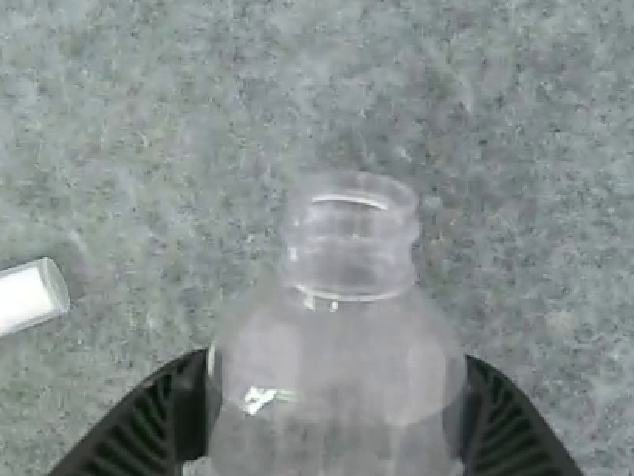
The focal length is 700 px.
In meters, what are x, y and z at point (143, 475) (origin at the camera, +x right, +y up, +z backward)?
(-0.024, -0.034, -0.099)

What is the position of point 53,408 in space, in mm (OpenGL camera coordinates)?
(-80, -52, -214)

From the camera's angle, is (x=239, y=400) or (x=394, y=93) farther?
(x=394, y=93)

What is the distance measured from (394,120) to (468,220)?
0.133 ft

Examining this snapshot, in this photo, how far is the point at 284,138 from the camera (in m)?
0.226

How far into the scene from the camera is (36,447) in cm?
21.2

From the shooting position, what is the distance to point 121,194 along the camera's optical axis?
224 millimetres

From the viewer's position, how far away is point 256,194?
22.4cm

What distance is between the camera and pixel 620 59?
0.229 meters

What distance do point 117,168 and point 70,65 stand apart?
37mm

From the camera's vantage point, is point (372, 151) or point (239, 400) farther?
point (372, 151)

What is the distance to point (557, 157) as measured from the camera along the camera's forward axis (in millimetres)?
224

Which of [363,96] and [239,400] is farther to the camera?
[363,96]

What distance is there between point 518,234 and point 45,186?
151mm

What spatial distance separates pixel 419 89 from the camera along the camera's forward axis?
228 millimetres

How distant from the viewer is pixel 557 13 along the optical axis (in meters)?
0.232

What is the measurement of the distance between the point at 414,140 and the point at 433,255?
38 millimetres

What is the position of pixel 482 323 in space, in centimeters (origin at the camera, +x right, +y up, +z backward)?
(5.2, -2.7, -21.8)

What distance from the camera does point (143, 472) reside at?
9.9 centimetres

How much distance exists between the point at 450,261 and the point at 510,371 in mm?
39

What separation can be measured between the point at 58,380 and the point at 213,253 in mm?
61
